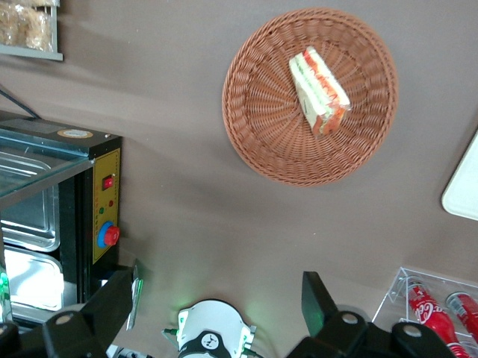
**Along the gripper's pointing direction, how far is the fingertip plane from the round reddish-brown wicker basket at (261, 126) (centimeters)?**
41.3 centimeters forward.

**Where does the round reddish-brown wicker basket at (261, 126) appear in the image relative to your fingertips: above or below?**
In the image, the round reddish-brown wicker basket at (261, 126) is above the fingertips.

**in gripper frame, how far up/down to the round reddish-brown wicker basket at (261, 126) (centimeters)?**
Move the gripper 9.4 centimeters up.

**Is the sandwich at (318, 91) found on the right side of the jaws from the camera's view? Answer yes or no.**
yes

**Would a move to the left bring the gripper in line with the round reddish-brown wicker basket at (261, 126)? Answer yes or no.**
no

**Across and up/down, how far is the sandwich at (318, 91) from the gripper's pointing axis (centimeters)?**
It's 13.2 centimeters right and 14.4 centimeters up.

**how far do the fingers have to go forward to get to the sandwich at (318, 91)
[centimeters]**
Close to 30.3 centimeters.

